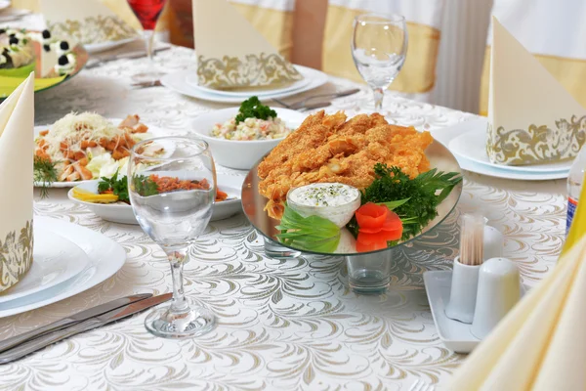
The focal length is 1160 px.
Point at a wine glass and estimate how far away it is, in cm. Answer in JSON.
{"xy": [174, 217], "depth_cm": 104.6}
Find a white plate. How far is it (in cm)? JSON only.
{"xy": [128, 213], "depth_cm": 129.6}
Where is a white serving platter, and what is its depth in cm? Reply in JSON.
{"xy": [204, 95], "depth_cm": 180.2}
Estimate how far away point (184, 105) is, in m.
1.799
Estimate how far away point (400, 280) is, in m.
1.169
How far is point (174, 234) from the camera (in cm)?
105.3
